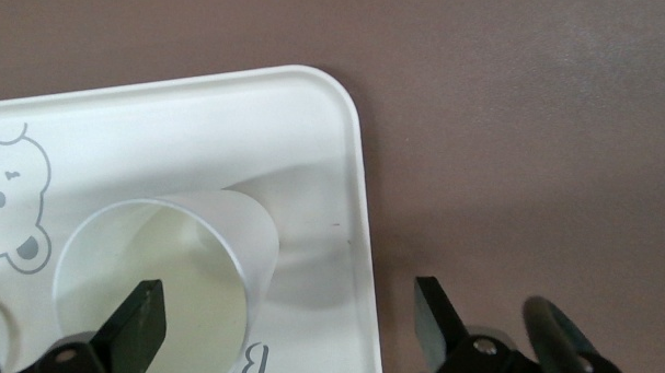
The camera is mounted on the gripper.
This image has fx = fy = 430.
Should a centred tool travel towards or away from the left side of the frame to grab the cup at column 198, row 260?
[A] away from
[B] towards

[B]

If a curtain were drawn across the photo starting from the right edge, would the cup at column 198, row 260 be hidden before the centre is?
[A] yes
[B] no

[B]

